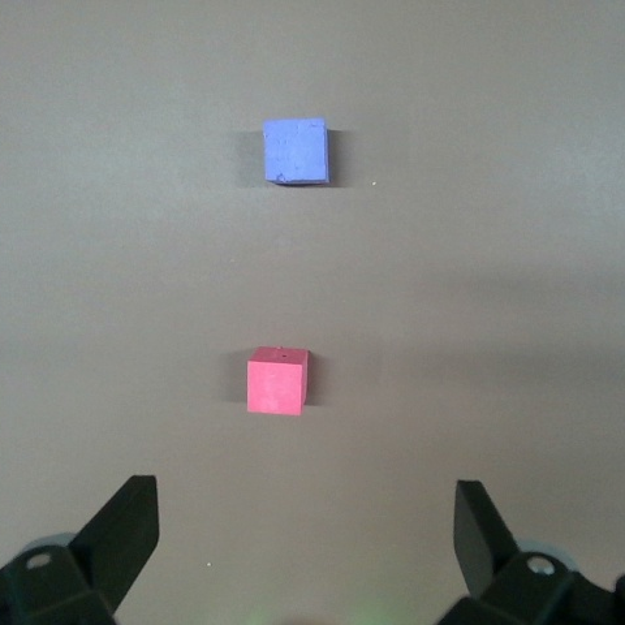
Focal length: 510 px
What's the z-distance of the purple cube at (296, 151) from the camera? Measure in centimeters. 50.5 cm
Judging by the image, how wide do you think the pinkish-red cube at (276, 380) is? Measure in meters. 0.066 m
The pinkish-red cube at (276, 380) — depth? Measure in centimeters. 55.2 cm
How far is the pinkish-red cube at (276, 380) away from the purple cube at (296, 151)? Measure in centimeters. 24.1 cm
